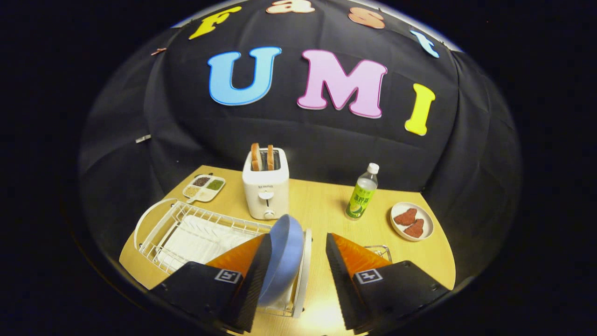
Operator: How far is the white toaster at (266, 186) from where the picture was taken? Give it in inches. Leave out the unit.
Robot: 13.6
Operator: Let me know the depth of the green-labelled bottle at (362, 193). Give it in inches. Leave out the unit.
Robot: 15.2
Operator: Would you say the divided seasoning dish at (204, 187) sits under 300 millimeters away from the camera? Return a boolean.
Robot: False
